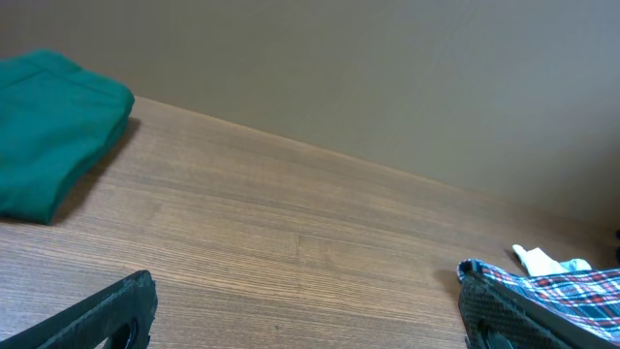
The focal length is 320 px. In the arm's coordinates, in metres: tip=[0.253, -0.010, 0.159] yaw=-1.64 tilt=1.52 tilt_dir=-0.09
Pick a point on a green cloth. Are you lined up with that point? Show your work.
Green cloth: at (65, 106)
Where the gripper would land, going straight down: below the picture
Offset right in the picture ≈ -0.261 m
Offset up in the picture ≈ 0.294 m
Picture right, in the arm's axes = (cos(yaw), sin(yaw)) = (cos(-1.64), sin(-1.64)) = (-0.069, -0.998)
Picture up, in the arm's axes = (-sin(yaw), cos(yaw)) = (0.998, -0.069)
Move = offset right × picture right + offset up × picture up = -0.261 × (-0.069, -0.998) + 0.294 × (0.998, -0.069) = (0.311, 0.240) m
New position = tip + move = (0.253, -0.010) + (0.311, 0.240) = (0.564, 0.230) m
Distance to move = √(0.311² + 0.240²) = 0.393 m
Lined up (within 0.02 m)? 0.393 ≥ 0.02, so no
